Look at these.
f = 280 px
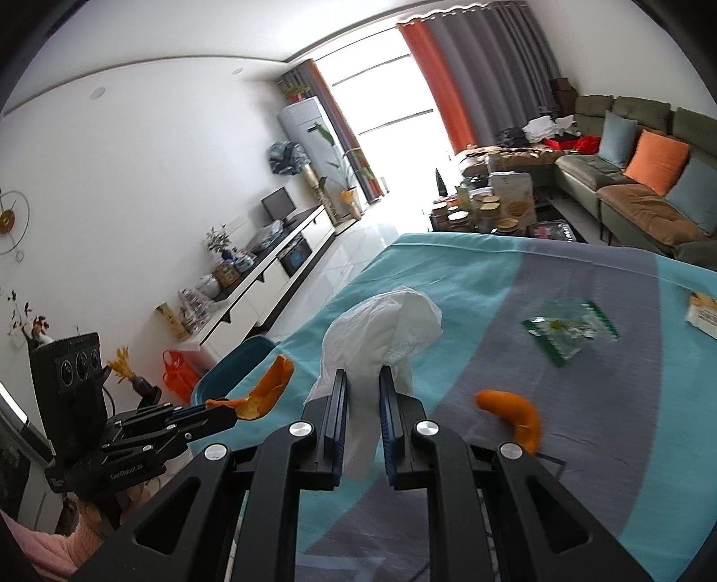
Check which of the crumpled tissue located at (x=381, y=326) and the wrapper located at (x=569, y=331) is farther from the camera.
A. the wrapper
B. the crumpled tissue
A. the wrapper
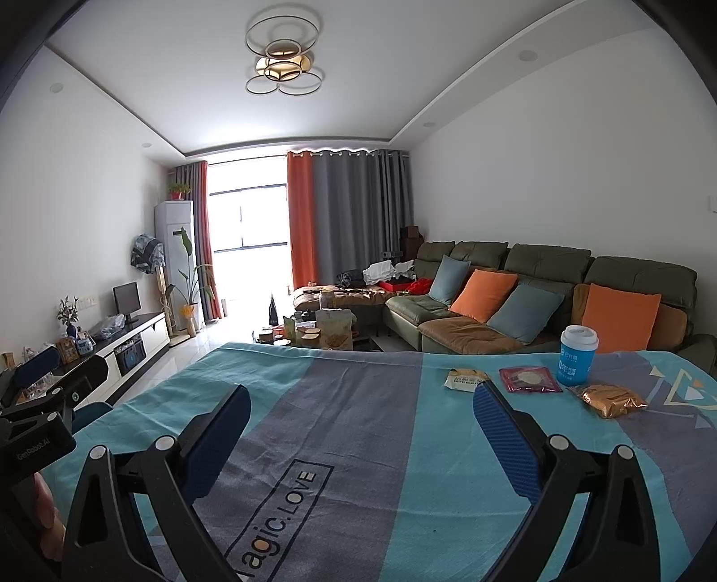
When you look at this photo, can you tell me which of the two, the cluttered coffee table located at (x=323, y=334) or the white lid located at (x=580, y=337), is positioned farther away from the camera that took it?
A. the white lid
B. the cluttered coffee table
B. the cluttered coffee table
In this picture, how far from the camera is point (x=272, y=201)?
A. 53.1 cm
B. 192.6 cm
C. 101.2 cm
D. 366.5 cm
D. 366.5 cm
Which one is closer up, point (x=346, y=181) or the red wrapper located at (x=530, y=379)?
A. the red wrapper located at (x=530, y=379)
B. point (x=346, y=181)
A. the red wrapper located at (x=530, y=379)
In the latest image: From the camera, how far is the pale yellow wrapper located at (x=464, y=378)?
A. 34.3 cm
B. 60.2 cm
A. 34.3 cm
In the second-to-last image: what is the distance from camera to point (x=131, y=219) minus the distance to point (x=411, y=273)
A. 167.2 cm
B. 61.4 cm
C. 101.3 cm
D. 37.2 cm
C. 101.3 cm
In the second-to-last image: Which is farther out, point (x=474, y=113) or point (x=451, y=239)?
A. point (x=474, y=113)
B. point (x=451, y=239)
A. point (x=474, y=113)
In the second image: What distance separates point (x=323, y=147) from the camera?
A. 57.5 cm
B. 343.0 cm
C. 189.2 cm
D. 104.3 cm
B. 343.0 cm
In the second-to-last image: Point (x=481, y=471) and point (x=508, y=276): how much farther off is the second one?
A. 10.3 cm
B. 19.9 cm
B. 19.9 cm
